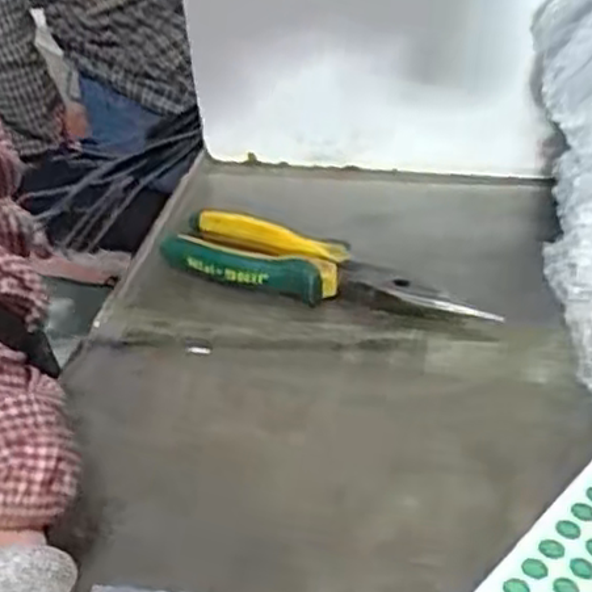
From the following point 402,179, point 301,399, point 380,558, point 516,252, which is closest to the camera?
point 380,558

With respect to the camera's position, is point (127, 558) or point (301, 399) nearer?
point (127, 558)

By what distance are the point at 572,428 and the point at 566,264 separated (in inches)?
4.21

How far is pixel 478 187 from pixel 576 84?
0.524 ft

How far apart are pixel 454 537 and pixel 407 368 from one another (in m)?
0.11

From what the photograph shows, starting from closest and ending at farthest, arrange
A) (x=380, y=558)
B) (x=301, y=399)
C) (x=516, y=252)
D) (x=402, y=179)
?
(x=380, y=558)
(x=301, y=399)
(x=516, y=252)
(x=402, y=179)

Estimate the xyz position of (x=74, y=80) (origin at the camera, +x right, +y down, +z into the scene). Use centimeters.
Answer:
(-28.7, -27.7, 115.6)

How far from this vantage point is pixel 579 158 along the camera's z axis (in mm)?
436

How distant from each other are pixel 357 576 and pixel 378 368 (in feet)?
0.41

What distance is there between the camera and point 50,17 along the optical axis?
1.14 m

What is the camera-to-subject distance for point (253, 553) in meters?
0.35

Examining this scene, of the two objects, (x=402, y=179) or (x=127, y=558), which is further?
(x=402, y=179)

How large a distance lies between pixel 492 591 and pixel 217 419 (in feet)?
0.53

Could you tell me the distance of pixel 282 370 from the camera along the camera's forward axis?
435 millimetres

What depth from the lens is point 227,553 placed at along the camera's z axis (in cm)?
34.8

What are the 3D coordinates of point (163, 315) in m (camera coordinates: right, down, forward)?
(-0.073, 0.011, 0.475)

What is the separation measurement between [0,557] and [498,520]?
19.1 centimetres

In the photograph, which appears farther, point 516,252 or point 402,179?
point 402,179

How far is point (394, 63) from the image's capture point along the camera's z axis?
1.880 feet

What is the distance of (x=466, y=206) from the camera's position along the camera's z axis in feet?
1.84

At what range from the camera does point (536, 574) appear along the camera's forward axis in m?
0.30

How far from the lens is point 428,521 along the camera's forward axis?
0.35 m

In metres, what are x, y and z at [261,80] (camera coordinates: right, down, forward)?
(-0.023, -0.147, 0.608)
